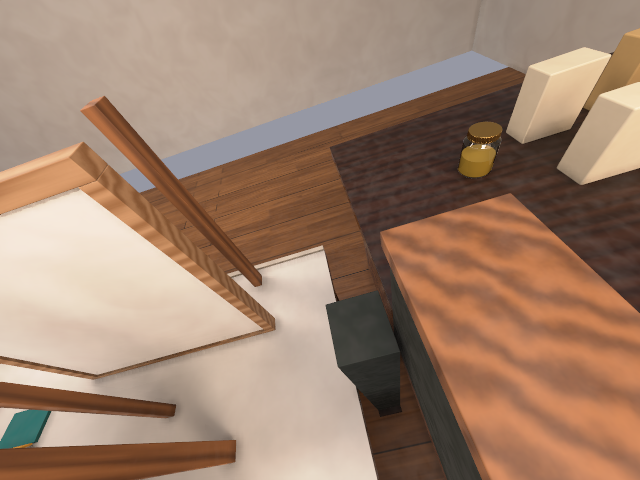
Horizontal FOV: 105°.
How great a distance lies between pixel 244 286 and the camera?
127.0 cm

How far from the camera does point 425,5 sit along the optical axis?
345.6 cm

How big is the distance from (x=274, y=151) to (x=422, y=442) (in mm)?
3524

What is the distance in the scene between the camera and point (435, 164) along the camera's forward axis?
98.7cm

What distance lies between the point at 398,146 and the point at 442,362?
1.085m

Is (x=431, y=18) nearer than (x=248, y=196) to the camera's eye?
No

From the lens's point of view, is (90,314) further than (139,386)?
No

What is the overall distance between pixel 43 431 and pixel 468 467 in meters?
1.692

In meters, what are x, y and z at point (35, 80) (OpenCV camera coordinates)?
(-3.890, -2.181, 3.354)

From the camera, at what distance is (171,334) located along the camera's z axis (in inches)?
38.10

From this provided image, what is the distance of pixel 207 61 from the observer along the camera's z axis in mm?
3513

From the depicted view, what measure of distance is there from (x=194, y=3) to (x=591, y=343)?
14.901 feet

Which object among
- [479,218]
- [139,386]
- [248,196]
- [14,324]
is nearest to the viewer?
[479,218]

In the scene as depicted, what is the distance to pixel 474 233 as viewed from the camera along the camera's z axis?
0.270 m

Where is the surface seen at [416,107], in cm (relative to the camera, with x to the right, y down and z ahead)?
(132.2, -181.5, 336.0)

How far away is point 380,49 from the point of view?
12.325 feet

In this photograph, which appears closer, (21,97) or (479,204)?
(479,204)

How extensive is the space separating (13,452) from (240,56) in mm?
4390

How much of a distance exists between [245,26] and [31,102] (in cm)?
327.6

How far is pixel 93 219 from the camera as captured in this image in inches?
20.27

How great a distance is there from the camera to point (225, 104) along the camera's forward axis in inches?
155.98

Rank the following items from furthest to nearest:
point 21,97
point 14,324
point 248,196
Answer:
point 21,97
point 248,196
point 14,324

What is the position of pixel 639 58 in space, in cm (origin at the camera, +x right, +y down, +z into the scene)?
(100.5, -57.1, 77.1)
